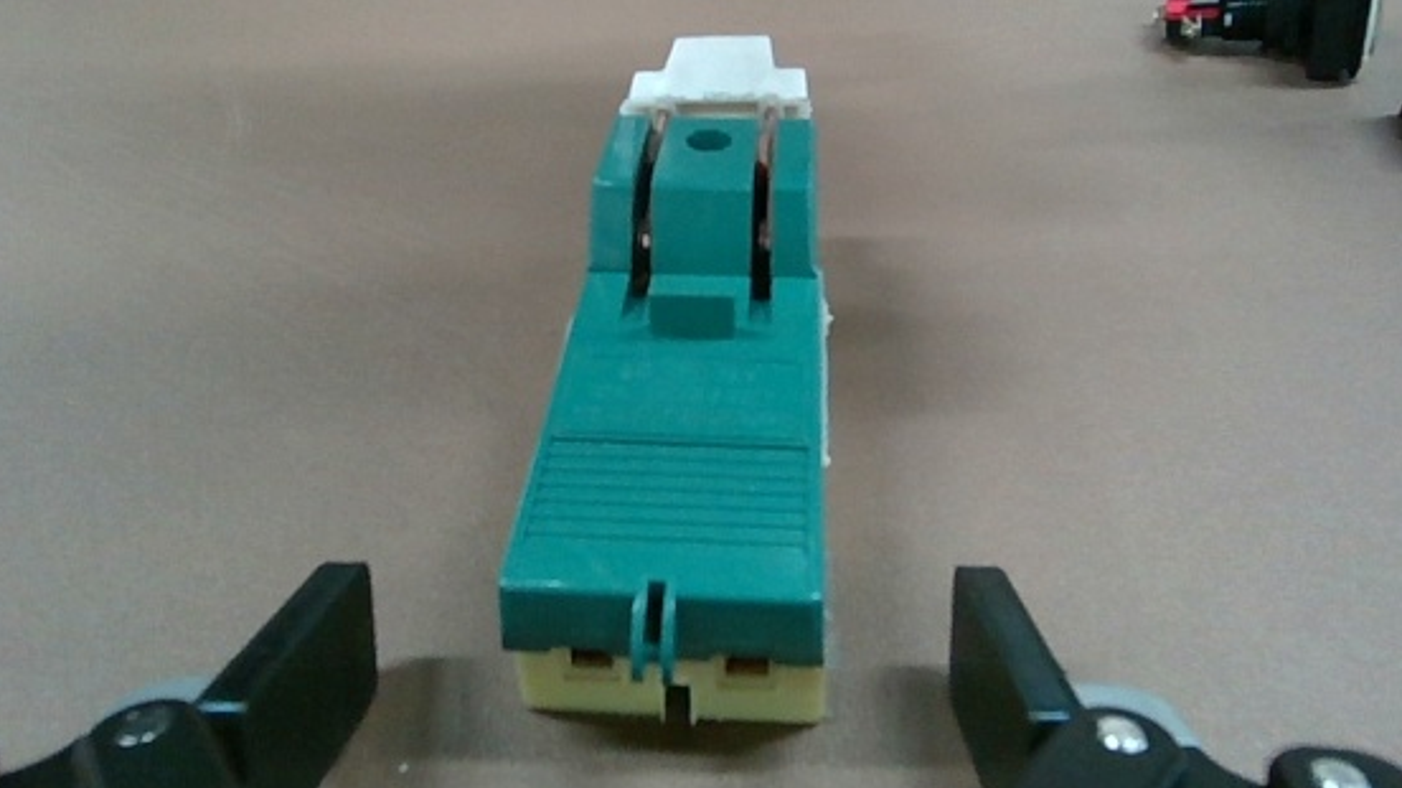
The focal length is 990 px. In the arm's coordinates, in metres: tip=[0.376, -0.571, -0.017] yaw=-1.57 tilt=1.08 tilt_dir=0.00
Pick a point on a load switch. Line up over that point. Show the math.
Load switch: at (679, 446)
Going straight down, the gripper lands at: (659, 624)
Error right in the picture ≈ 0.005 m
Error up in the picture ≈ 0.003 m
Picture right, in the arm's axes = (cos(yaw), sin(yaw)) = (cos(-1.57), sin(-1.57)) = (0.001, -1.000)
Picture up, in the arm's axes = (-sin(yaw), cos(yaw)) = (1.000, 0.001)
Move = error right × picture right + error up × picture up = 0.005 × (0.001, -1.000) + 0.003 × (1.000, 0.001) = (0.003, -0.005) m
New position = tip + move = (0.376, -0.571) + (0.003, -0.005) = (0.379, -0.576) m
Distance to move = √(0.003² + (-0.005)²) = 0.006 m
Lined up to begin with (within 0.02 m)? 0.006 < 0.02, so yes
